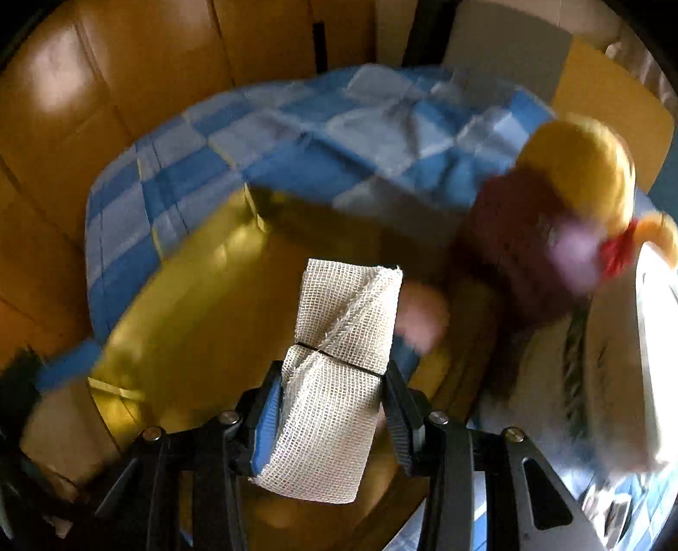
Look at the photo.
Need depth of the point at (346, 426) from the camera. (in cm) Roughly 9 cm from the viewpoint.
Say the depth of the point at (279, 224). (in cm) Its depth is about 28 cm.
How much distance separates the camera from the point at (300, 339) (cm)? Looks like 11 cm.
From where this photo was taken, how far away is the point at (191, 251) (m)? 0.24 m, roughly.
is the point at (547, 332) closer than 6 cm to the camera no
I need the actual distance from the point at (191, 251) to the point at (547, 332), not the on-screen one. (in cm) Looks like 31 cm.
